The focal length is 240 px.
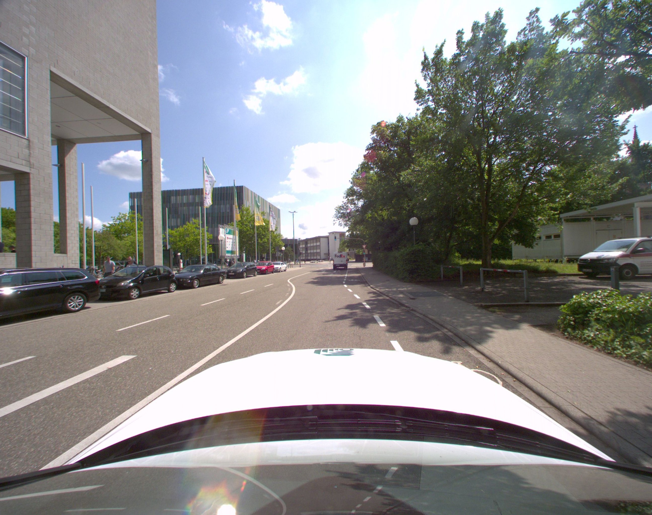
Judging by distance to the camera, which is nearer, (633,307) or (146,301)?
(633,307)

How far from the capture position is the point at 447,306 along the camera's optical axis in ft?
22.9

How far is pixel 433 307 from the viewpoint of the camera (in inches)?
278

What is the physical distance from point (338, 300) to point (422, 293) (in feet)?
11.6

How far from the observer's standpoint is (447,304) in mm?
7381

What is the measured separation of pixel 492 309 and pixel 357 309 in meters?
3.52

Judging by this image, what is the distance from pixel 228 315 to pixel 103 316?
160 inches

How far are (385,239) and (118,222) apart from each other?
5818cm

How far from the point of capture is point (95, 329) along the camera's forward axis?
581 centimetres

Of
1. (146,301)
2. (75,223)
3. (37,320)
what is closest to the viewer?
(37,320)

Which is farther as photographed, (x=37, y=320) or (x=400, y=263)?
(x=400, y=263)

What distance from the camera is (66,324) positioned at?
20.8 ft

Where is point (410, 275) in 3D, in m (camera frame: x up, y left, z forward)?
(-1.13, -4.66, 14.22)

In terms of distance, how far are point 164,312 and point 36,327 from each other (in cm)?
269

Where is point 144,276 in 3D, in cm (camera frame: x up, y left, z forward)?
(-93, 848, 1110)

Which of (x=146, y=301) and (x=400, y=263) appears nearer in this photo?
(x=146, y=301)

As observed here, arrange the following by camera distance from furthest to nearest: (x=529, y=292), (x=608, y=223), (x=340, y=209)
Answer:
(x=340, y=209) > (x=608, y=223) > (x=529, y=292)

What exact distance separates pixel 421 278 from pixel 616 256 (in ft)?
28.3

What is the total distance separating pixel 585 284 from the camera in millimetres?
10223

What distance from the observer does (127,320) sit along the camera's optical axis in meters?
6.51

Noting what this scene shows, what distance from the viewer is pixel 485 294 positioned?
8.82 meters

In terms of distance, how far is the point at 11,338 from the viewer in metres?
5.09

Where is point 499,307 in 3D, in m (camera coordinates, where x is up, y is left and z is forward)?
(-1.37, -4.53, 6.54)
